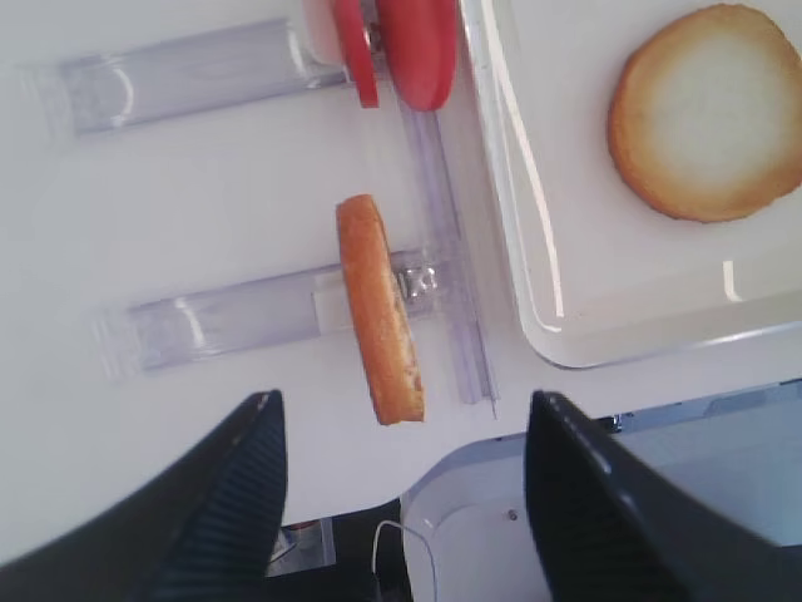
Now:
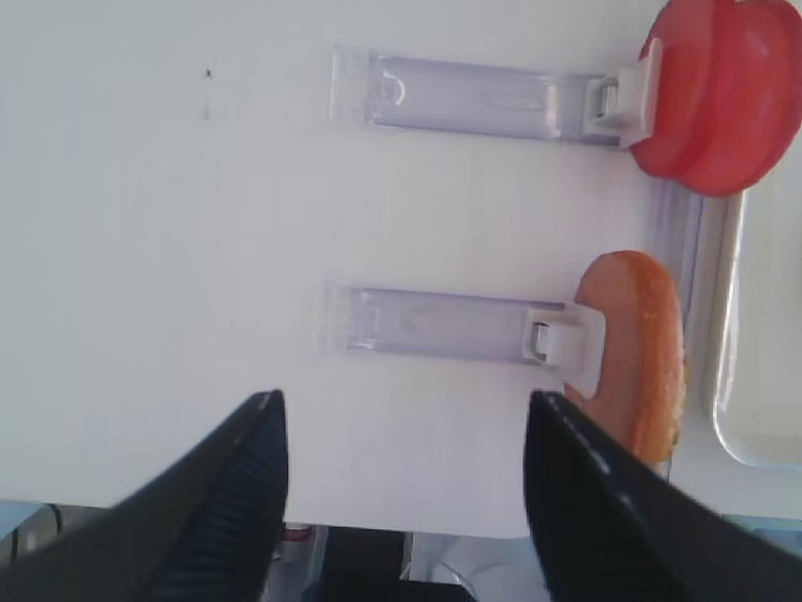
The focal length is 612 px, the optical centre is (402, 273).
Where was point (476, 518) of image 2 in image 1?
[337, 494]
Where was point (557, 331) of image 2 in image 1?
[324, 297]
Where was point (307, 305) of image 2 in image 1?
[91, 340]
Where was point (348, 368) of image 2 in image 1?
[157, 389]
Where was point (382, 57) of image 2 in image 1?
[74, 61]
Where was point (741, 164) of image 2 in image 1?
[429, 71]
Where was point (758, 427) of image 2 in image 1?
[588, 320]
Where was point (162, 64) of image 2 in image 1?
out of view
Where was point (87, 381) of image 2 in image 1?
out of view
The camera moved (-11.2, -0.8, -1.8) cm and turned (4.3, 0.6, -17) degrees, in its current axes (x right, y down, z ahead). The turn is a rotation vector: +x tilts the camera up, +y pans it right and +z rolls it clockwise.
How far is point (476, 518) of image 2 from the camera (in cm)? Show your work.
Match in image 1: (337, 494)
Lens distortion: small
Without the rotation = (337, 494) rotated by (-4.3, -0.6, 17) degrees = (258, 516)
Shift in x = 258 - 476 = -218 px
Pixels from centre = 258 - 402 = -144 px
Depth = (focal length * move right - pixels from centre * move ahead) / shift = (612 * (-11.2) - (-144) * (-1.8)) / (-218) = (-6854.4 - 259.2) / (-218) = -7113.6 / (-218) = 32.6 cm
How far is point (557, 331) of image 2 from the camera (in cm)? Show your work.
Match in image 1: (324, 297)
Lens distortion: small
Without the rotation = (324, 297) rotated by (-4.3, -0.6, 17) degrees = (307, 318)
Shift in x = 307 - 557 = -250 px
Pixels from centre = 307 - 402 = -95 px
Depth = (focal length * move right - pixels from centre * move ahead) / shift = (612 * (-11.2) - (-95) * (-1.8)) / (-250) = (-6854.4 - 171) / (-250) = -7025.4 / (-250) = 28.1 cm
